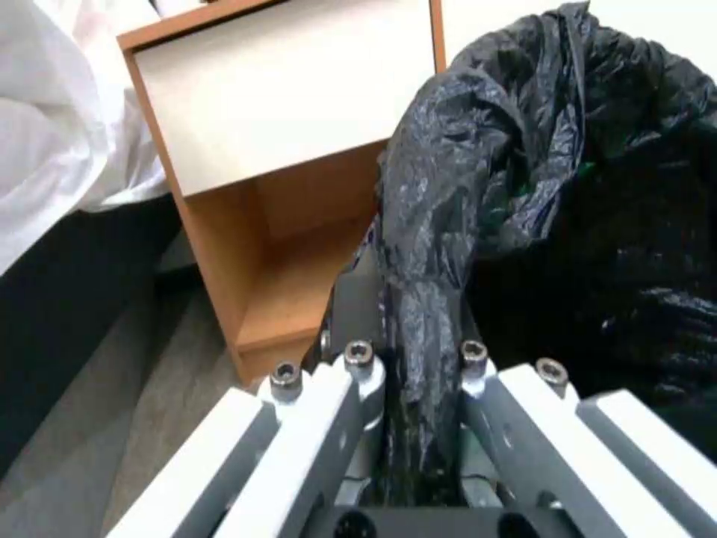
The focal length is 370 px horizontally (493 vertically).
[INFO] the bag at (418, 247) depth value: 4.2 in.
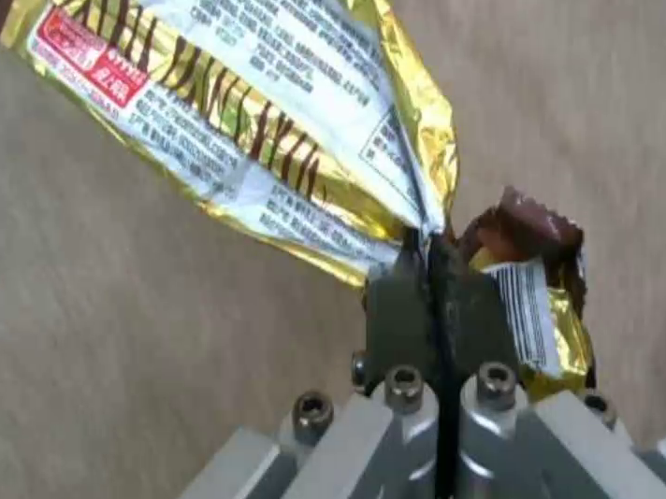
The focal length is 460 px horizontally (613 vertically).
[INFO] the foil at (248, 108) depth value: 5.1 in.
